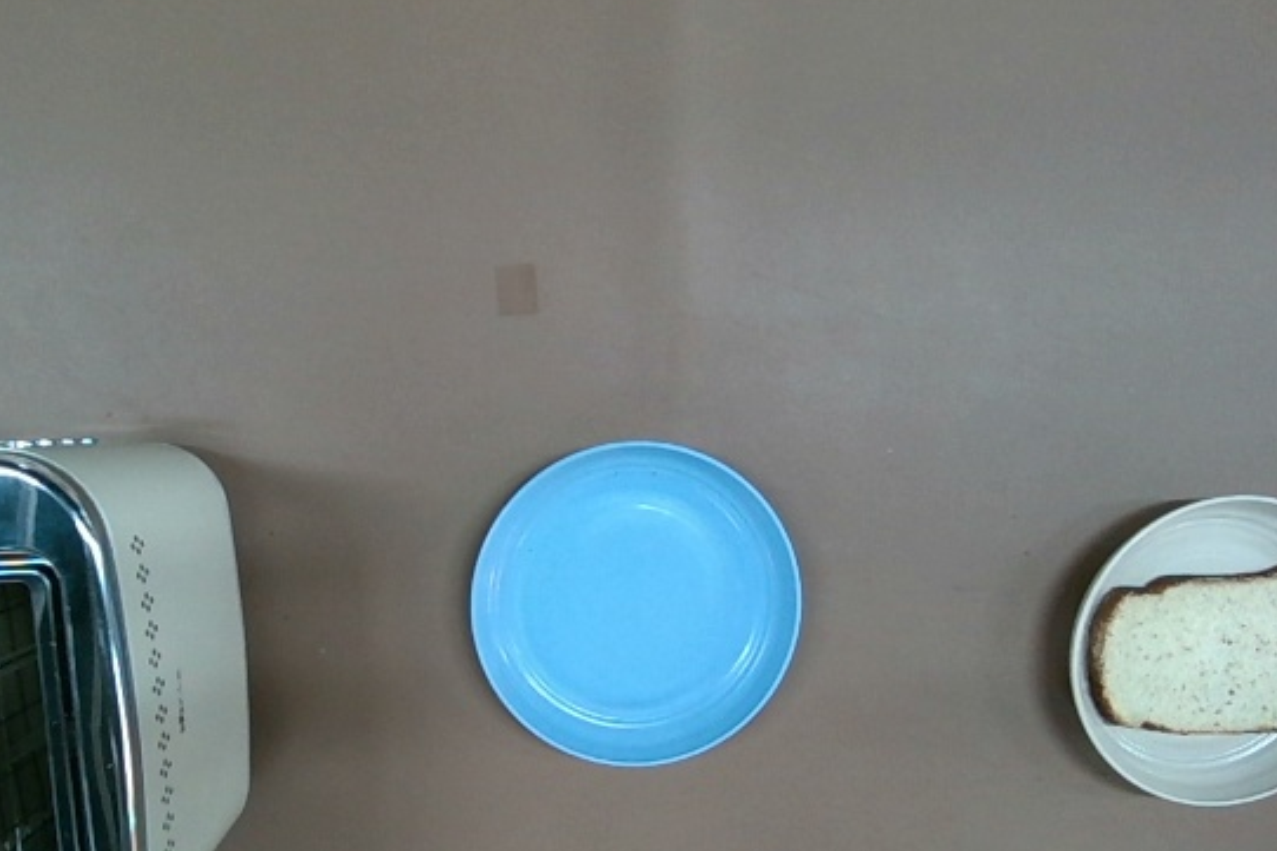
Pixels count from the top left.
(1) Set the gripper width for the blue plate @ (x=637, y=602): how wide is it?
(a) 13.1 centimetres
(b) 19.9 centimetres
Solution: (b)
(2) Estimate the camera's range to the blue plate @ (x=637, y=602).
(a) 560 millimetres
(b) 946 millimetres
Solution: (a)
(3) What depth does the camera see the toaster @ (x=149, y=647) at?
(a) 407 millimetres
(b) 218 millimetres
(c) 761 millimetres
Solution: (a)
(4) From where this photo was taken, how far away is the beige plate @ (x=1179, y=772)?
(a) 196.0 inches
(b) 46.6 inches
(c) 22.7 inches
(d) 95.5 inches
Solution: (c)
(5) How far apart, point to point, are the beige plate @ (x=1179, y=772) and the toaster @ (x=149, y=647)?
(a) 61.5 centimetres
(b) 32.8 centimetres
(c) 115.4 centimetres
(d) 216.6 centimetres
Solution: (a)
